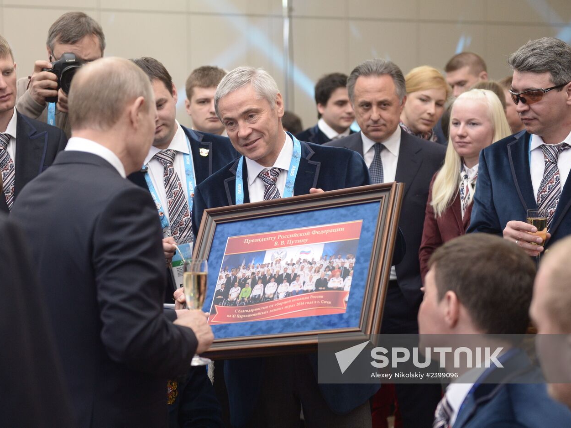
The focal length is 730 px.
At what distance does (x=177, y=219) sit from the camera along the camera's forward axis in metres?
3.36

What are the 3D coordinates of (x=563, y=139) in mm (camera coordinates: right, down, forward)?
(1151, -309, 3013)

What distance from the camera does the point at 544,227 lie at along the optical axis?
270cm

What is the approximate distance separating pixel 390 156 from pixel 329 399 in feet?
5.57

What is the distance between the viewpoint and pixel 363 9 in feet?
27.7

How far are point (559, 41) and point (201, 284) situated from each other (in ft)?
6.10

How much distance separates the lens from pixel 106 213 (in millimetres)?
1868

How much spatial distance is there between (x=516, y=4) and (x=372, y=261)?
7.16m

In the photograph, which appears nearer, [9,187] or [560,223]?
[560,223]

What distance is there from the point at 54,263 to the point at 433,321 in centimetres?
99

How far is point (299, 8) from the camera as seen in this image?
27.1 ft

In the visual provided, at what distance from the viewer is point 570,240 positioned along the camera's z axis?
135cm

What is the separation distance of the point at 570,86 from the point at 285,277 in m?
1.44

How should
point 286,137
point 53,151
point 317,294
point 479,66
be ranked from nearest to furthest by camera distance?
point 317,294 < point 286,137 < point 53,151 < point 479,66

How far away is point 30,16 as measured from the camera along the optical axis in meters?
7.33

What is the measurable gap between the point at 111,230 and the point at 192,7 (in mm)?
6519

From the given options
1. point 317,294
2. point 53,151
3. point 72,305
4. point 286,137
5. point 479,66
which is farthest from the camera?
point 479,66

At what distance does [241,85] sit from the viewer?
9.87 feet

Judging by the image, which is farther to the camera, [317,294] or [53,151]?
[53,151]

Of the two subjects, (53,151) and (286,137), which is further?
(53,151)

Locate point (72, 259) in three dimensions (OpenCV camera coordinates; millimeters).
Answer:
(-550, 117, 1901)

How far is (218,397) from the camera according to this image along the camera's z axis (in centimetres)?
367

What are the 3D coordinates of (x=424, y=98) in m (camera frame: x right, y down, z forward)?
(0.98, -0.81, 5.14)
